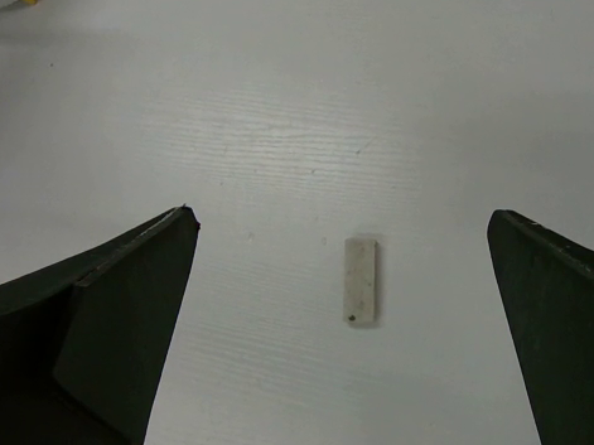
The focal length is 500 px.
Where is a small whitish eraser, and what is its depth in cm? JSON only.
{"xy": [361, 250], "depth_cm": 33.1}
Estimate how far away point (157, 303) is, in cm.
12.2
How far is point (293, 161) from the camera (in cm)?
36.5
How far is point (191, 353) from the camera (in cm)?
33.6
